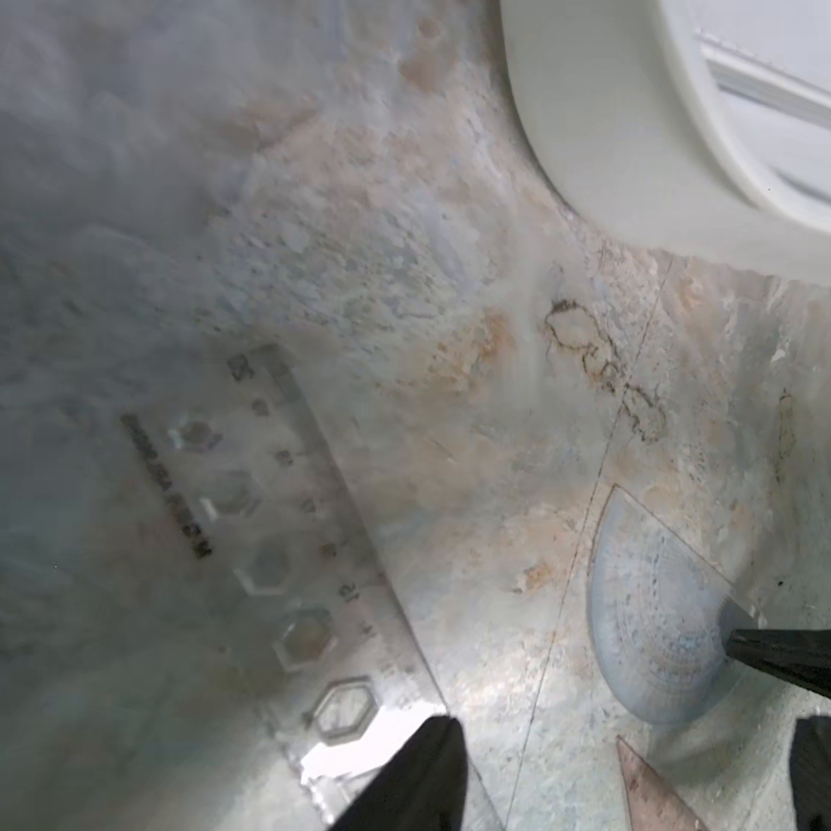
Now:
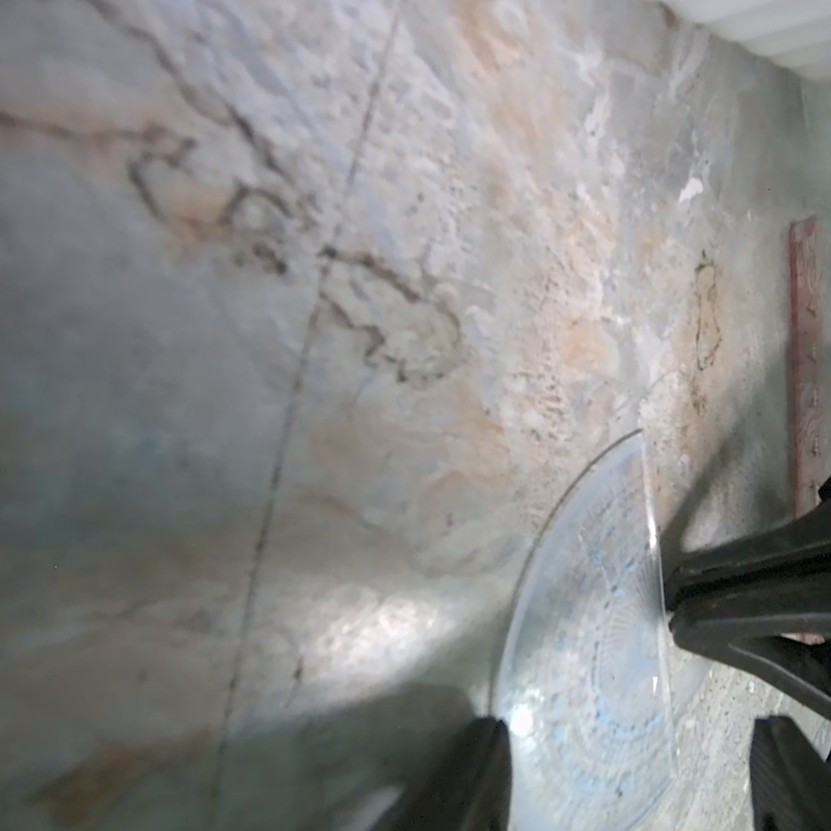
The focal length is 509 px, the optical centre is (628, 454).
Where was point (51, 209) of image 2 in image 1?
[565, 370]
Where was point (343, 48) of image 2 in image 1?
[641, 311]
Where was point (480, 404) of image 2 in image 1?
[669, 456]
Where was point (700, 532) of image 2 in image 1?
[780, 563]
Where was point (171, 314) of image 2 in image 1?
[583, 405]
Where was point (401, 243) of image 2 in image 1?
[649, 382]
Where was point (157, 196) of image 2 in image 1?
[587, 366]
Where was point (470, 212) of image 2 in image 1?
[675, 369]
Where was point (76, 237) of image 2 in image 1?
[568, 379]
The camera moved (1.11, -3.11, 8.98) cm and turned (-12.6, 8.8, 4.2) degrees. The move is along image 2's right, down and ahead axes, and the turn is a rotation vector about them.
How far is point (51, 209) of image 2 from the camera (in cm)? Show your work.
In image 1: (565, 370)
Lens distortion: small, but non-square pixels can throw off triangulation
Depth by eye ≈ 4.9 cm
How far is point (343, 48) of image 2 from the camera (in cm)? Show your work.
In image 1: (641, 311)
Lens distortion: small, but non-square pixels can throw off triangulation
Depth by eye ≈ 6.6 cm
